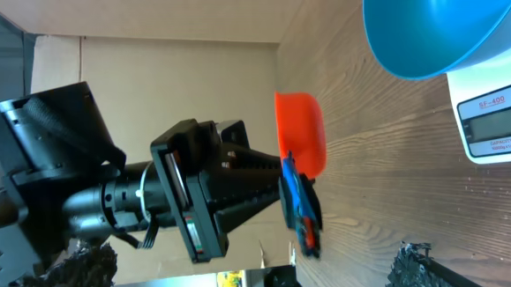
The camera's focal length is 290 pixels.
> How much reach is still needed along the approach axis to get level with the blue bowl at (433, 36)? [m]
0.227 m.
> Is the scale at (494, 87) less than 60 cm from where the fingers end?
Yep
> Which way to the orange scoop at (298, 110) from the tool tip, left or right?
My answer: right.
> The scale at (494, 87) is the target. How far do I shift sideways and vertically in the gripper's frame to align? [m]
To line the gripper up with the scale at (494, 87) in its own frame, it should move 0.206 m to the right and 0.024 m up.
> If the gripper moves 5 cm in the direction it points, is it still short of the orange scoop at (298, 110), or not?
Yep
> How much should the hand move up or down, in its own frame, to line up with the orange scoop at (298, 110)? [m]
Move 0.023 m up.
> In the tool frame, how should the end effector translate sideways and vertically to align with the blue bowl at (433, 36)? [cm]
It's 16.9 cm to the right and 6.3 cm up in the gripper's frame.
